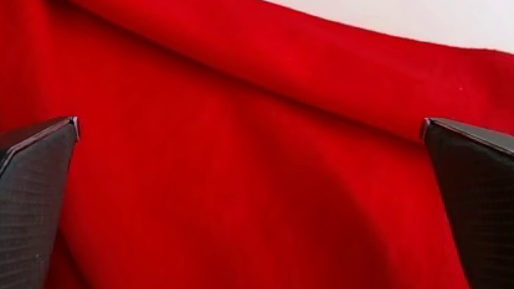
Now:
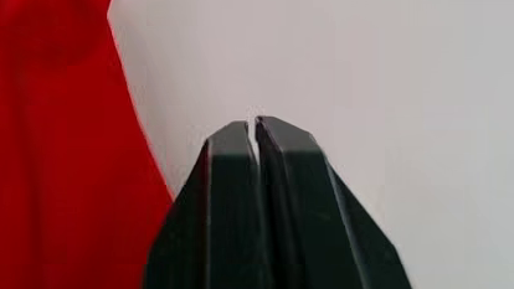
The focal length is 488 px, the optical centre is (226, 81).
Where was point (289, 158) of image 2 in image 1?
on the gripper
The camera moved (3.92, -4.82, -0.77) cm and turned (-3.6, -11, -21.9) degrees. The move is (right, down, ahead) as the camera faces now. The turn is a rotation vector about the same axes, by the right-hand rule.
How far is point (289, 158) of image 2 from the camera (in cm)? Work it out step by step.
Same point in image 1: it moves with the camera, so can't triangulate
Depth ≈ 7.2 cm
